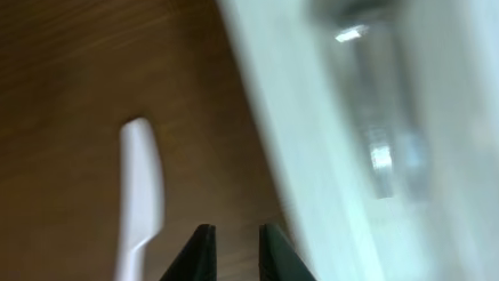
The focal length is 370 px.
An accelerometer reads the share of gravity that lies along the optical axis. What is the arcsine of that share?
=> around 76 deg
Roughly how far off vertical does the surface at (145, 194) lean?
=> around 89 deg
